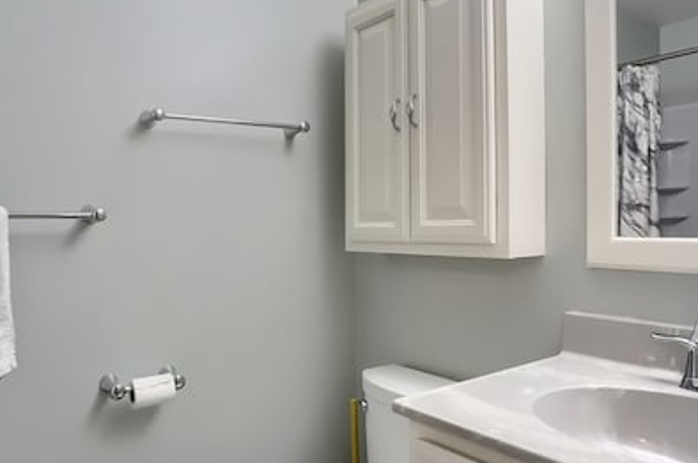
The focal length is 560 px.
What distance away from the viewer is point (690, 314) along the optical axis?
45.5 inches

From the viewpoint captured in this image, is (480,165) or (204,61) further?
(204,61)

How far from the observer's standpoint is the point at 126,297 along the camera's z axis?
1511 mm

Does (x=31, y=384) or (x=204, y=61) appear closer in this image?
(x=31, y=384)

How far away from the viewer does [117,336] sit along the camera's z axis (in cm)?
150

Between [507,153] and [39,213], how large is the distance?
1159mm

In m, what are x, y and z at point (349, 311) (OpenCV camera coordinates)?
(0.00, 0.28, 1.97)

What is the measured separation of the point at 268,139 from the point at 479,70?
0.71m

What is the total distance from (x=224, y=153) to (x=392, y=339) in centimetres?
80

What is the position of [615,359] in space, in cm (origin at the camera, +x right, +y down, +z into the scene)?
(58, 28, 125)

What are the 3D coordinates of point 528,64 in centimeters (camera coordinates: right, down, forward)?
(43, -40, 135)

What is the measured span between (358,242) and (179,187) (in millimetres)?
559

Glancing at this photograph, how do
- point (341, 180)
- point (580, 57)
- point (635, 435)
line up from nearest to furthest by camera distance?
1. point (635, 435)
2. point (580, 57)
3. point (341, 180)

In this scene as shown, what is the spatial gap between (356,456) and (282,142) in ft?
3.50

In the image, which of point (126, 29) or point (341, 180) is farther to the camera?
point (341, 180)

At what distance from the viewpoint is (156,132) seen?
1554mm

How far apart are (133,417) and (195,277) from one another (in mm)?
420

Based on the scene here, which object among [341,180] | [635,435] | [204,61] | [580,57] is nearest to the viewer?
[635,435]

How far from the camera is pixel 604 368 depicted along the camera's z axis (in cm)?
123

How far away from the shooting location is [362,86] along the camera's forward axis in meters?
1.68

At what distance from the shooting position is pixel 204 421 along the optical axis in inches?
65.1

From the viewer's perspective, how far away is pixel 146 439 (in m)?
1.55

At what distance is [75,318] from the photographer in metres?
1.43
